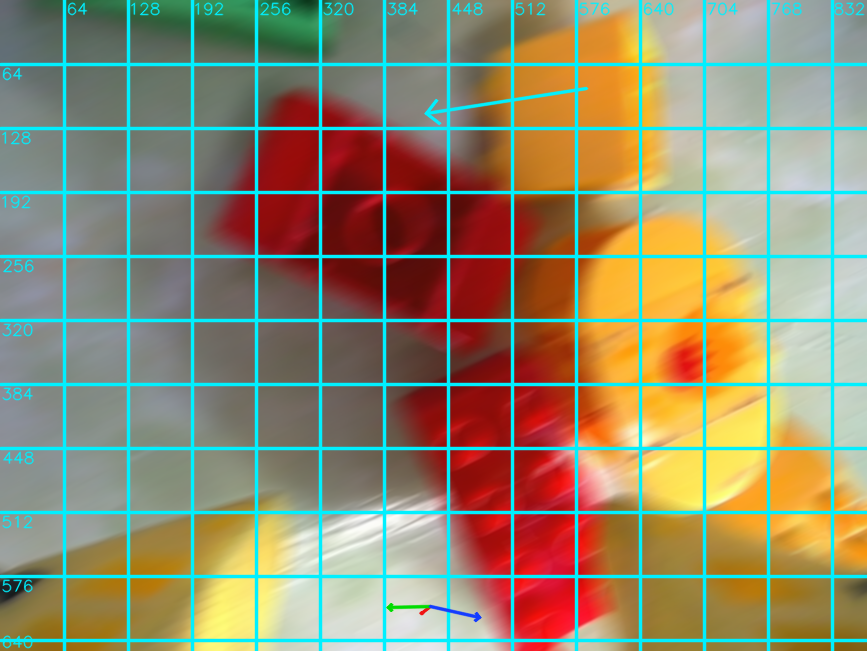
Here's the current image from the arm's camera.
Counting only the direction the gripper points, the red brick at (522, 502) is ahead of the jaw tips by 0.014 m.
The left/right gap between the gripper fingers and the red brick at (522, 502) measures 0.018 m right.
